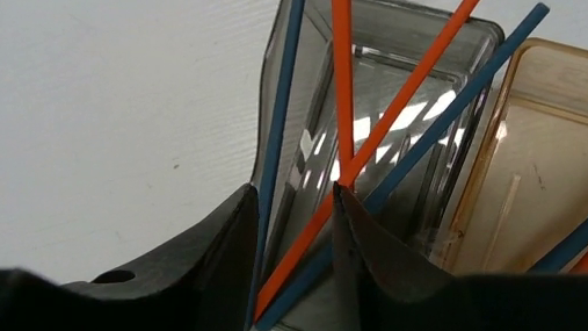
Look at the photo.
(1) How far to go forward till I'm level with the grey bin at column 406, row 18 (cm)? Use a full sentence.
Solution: Depth-wise, along the approach, the grey bin at column 406, row 18 lies in front of the fingers by 6.6 centimeters.
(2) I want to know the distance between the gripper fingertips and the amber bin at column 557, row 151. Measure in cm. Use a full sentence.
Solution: The distance separating the amber bin at column 557, row 151 from the fingertips is 12.9 centimeters.
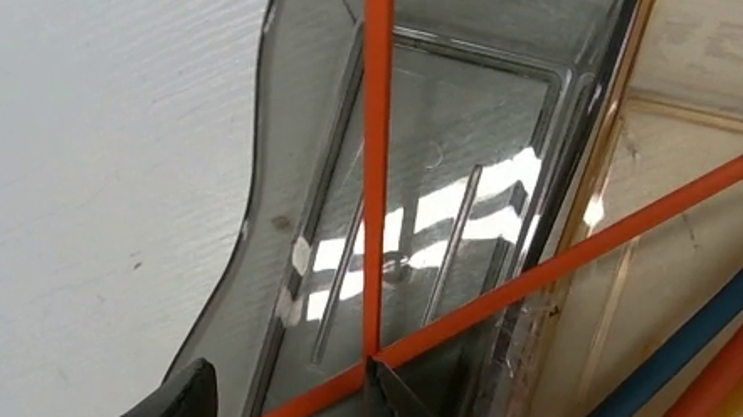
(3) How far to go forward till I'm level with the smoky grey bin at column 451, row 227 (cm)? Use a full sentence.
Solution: Depth-wise, along the approach, the smoky grey bin at column 451, row 227 lies in front of the fingers by 7.1 centimeters.
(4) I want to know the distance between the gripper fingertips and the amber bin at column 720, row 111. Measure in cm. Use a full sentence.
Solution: The distance separating the amber bin at column 720, row 111 from the fingertips is 15.0 centimeters.
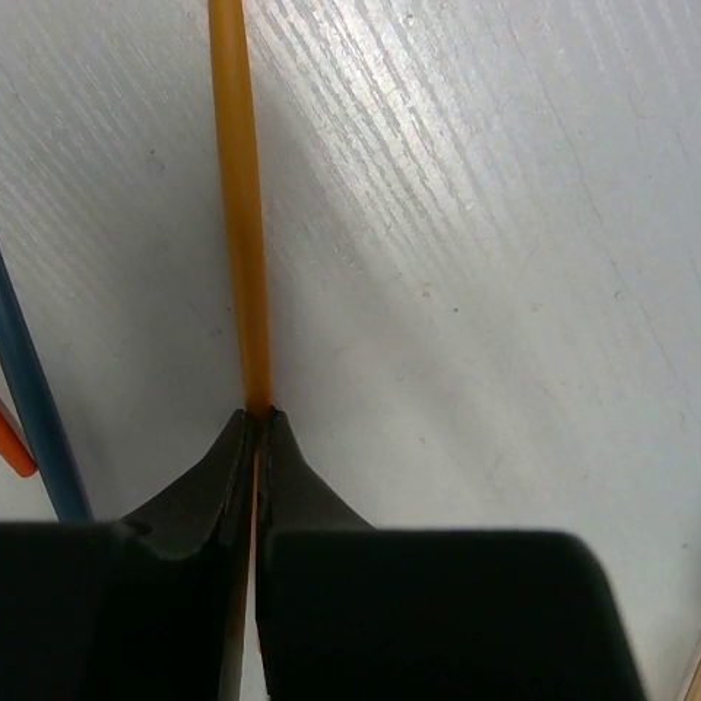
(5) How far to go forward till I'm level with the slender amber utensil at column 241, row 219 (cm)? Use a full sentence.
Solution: Depth-wise, along the approach, the slender amber utensil at column 241, row 219 lies in front of the fingers by 2.4 centimeters.
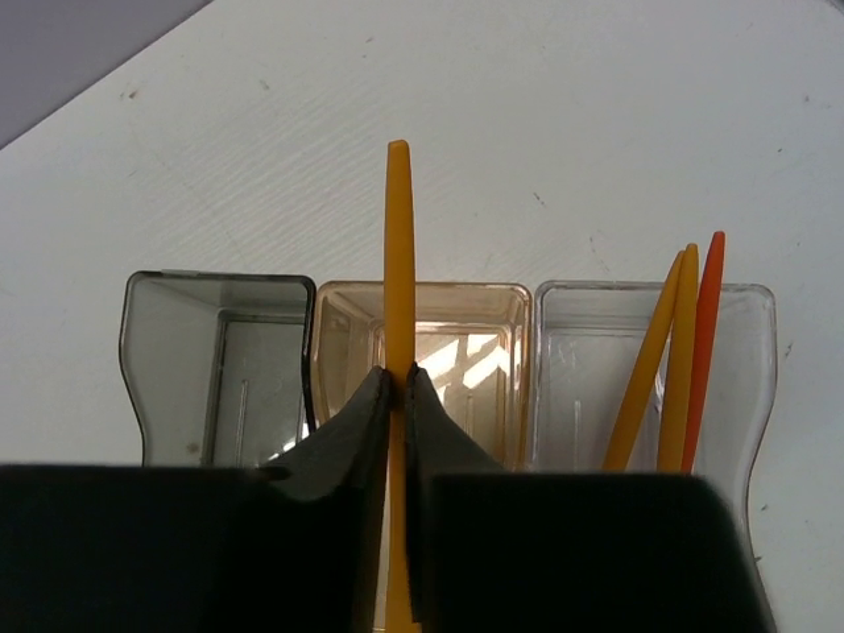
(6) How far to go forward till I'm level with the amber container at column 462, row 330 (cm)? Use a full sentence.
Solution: Depth-wise, along the approach, the amber container at column 462, row 330 lies in front of the fingers by 7.5 centimeters.
